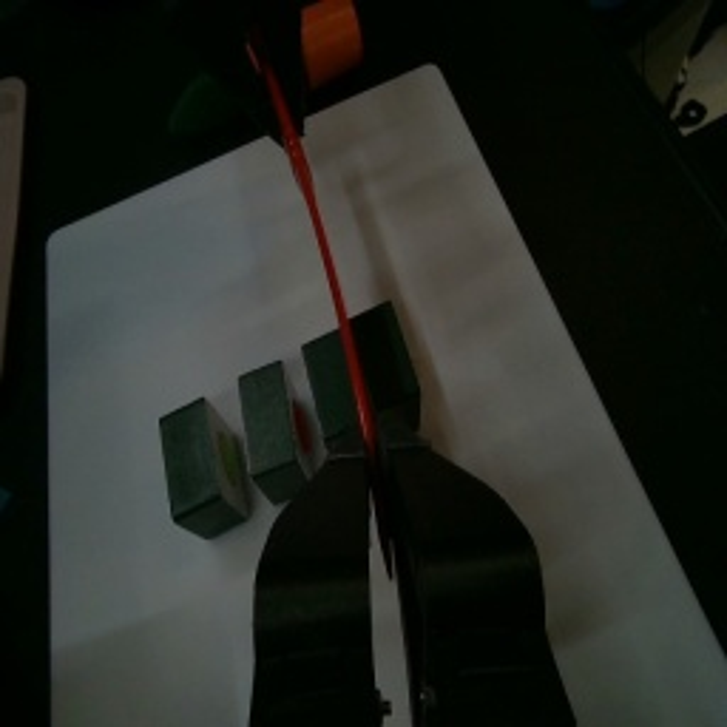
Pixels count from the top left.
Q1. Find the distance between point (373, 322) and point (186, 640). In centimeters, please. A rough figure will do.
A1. about 12 centimeters

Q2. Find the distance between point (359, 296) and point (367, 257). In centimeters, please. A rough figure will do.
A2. about 2 centimeters

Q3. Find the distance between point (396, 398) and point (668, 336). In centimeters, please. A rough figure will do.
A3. about 12 centimeters

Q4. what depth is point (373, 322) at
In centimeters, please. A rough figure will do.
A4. about 17 centimeters

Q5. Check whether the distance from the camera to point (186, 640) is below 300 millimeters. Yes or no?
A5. yes

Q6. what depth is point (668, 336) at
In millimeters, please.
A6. about 187 millimeters

